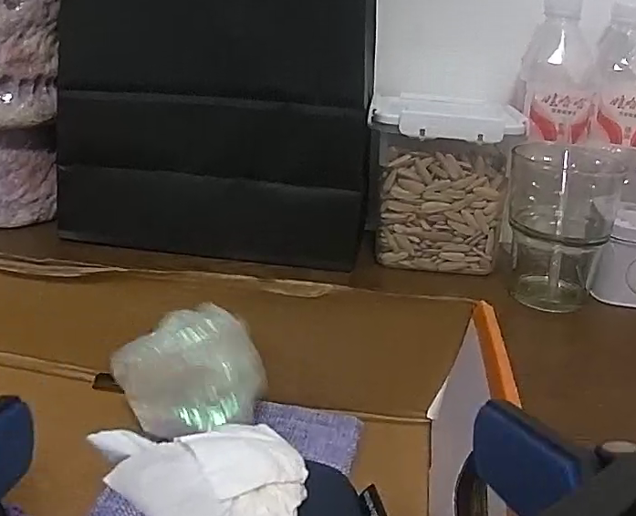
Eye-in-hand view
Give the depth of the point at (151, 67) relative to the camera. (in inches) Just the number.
20.0
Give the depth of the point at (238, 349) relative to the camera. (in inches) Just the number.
11.0
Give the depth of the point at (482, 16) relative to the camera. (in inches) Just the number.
22.1
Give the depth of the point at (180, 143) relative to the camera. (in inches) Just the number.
20.6
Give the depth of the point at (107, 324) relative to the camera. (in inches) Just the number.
13.4
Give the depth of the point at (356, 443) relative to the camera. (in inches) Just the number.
12.3
